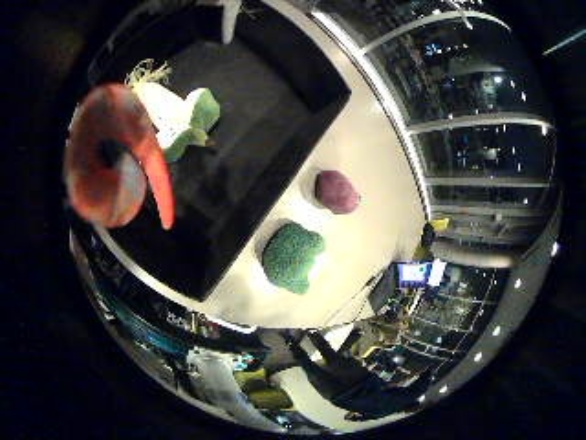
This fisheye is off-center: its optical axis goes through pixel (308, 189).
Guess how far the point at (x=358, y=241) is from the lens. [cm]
Around 46.0 cm
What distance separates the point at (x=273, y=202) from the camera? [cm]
Around 14.9 cm
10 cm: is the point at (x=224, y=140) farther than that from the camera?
Yes
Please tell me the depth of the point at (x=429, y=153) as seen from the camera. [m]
Around 2.327 m
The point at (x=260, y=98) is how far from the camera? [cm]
Around 25.7 cm
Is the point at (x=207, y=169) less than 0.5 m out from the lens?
Yes
